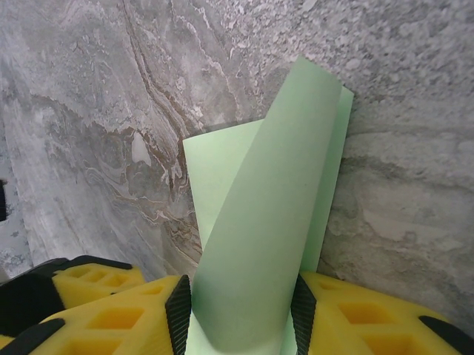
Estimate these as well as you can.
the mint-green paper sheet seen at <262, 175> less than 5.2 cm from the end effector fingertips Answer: yes
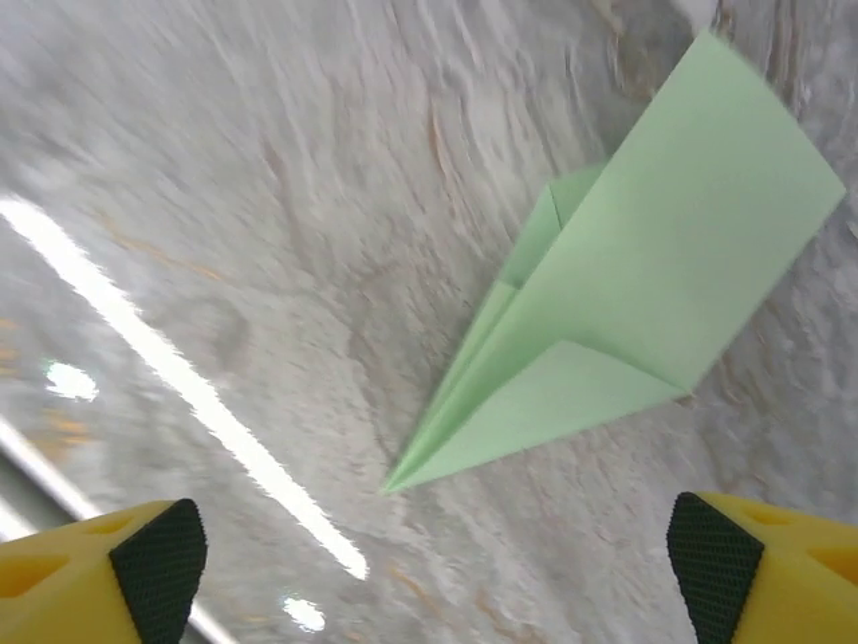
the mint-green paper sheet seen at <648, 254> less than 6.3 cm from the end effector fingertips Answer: no
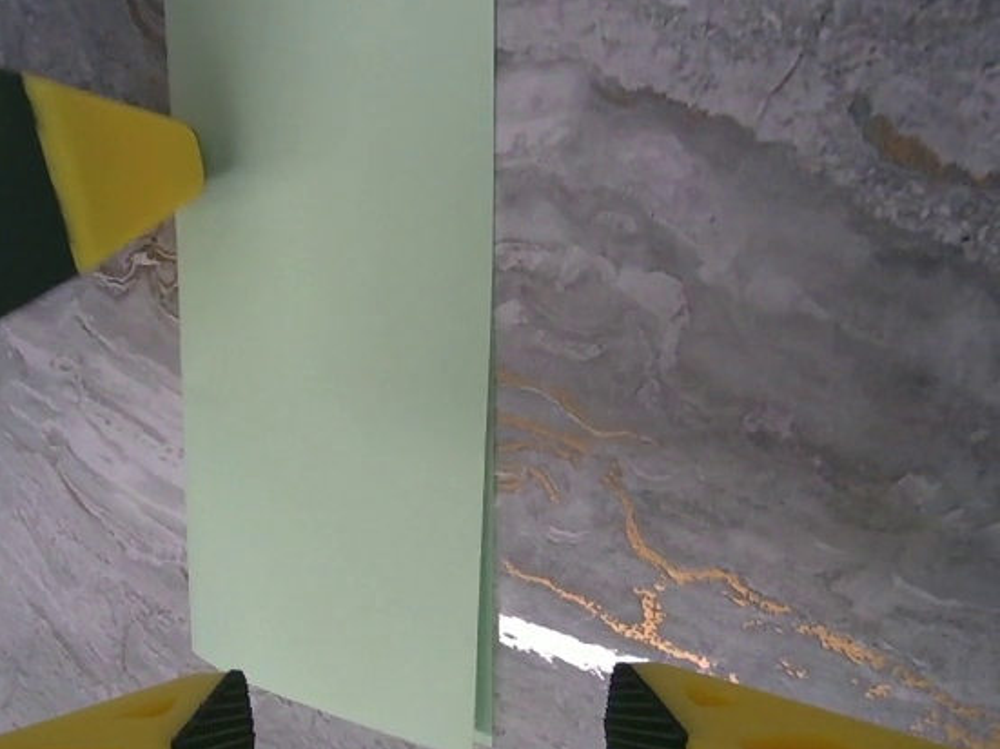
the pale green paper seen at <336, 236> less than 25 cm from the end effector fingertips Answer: yes
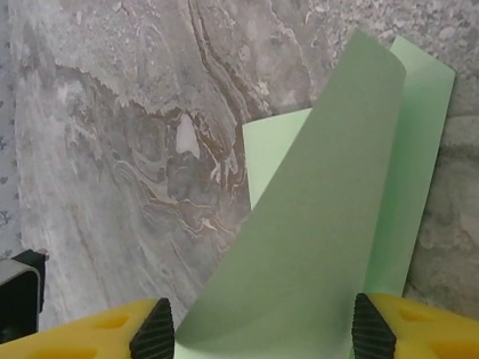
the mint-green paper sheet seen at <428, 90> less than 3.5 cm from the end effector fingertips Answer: no
